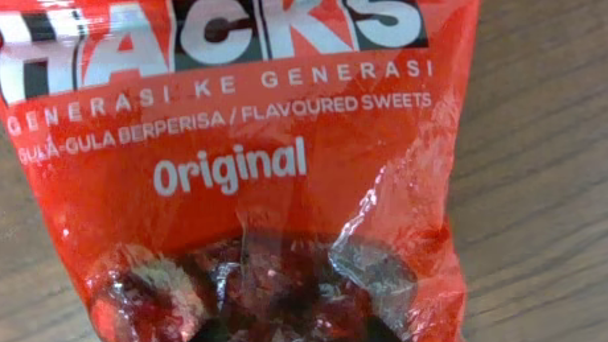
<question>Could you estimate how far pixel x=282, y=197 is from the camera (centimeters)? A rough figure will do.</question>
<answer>Measured from the camera, pixel x=282, y=197 is 9 centimeters away.</answer>
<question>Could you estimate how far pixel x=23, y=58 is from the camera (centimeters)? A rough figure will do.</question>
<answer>Measured from the camera, pixel x=23, y=58 is 9 centimeters away.</answer>
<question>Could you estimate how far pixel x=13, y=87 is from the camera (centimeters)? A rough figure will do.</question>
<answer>Measured from the camera, pixel x=13, y=87 is 9 centimeters away.</answer>
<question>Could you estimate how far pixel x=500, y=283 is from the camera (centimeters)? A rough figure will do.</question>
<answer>Measured from the camera, pixel x=500, y=283 is 13 centimeters away.</answer>
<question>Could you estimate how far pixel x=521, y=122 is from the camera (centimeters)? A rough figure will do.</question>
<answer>Measured from the camera, pixel x=521, y=122 is 12 centimeters away.</answer>
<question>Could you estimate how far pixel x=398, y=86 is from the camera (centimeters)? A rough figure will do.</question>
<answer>Measured from the camera, pixel x=398, y=86 is 9 centimeters away.</answer>
